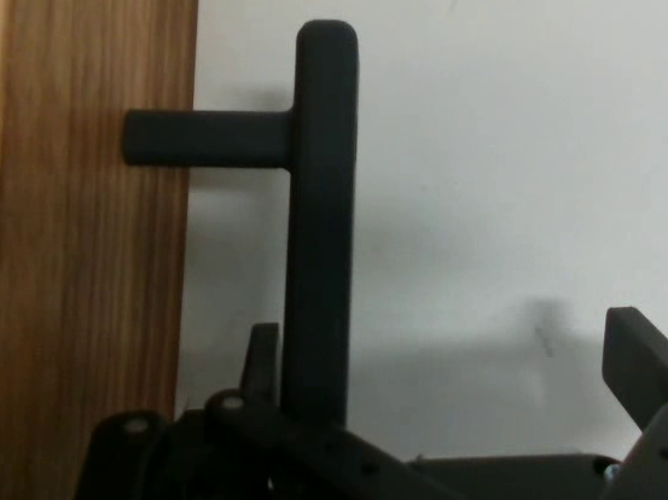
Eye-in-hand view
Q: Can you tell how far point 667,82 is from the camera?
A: 21.5 centimeters
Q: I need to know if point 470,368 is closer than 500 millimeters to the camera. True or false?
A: True
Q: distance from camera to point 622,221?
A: 21.2 centimeters
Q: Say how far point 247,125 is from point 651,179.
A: 11.9 centimeters
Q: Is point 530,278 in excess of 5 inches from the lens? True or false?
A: True
